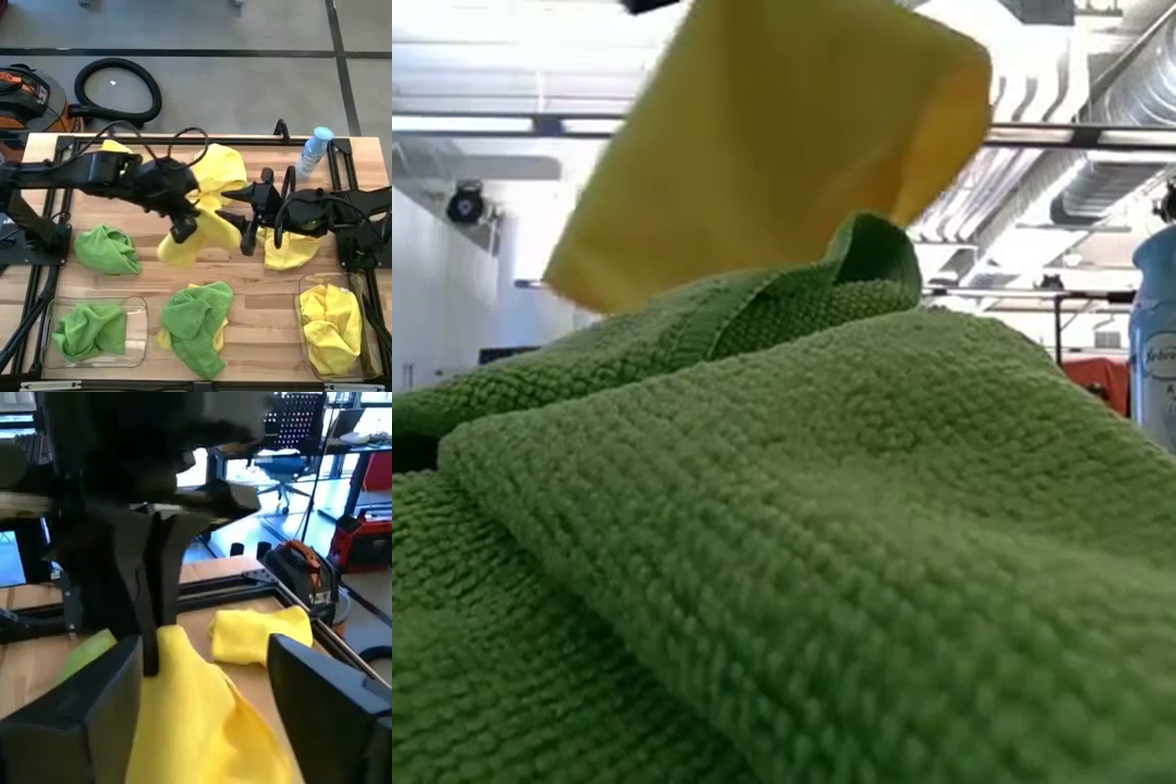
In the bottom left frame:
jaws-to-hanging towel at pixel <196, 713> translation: left by 0.2 cm; down by 4.7 cm; forward by 2.7 cm
